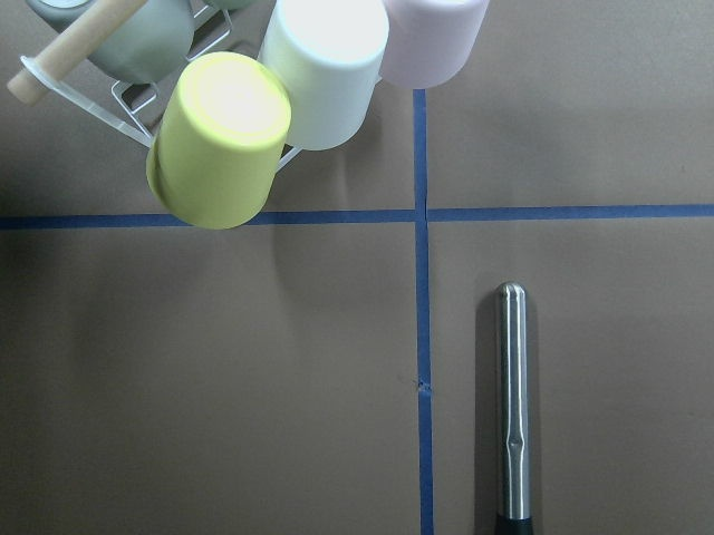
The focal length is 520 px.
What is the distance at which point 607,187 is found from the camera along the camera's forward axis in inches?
15.89

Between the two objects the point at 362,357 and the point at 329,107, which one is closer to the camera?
the point at 329,107

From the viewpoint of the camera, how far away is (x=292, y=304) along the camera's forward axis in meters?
0.41

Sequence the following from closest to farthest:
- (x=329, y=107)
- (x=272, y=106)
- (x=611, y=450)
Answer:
1. (x=272, y=106)
2. (x=329, y=107)
3. (x=611, y=450)

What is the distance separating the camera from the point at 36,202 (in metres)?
0.41

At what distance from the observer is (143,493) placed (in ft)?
1.32

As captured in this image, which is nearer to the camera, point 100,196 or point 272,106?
point 272,106

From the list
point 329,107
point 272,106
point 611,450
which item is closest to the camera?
point 272,106

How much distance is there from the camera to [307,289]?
405 mm

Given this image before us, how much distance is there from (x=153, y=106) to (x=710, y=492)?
527 mm

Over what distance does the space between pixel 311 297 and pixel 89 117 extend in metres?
0.23

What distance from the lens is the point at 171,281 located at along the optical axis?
1.331ft

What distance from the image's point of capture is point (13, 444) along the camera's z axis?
15.93 inches

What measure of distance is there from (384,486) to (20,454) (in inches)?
11.25

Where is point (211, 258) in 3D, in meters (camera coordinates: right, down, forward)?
(-0.114, -0.010, 0.406)

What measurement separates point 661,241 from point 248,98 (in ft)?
1.08

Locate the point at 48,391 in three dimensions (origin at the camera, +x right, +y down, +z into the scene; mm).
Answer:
(-242, 95, 405)

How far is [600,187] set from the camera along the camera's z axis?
404 millimetres

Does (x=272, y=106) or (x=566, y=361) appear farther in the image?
(x=566, y=361)

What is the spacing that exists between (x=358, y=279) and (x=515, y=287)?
11.9 cm

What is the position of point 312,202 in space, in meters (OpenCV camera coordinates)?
(-0.035, -0.053, 0.406)

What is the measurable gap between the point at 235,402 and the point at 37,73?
262 millimetres

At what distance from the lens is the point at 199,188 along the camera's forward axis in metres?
0.28
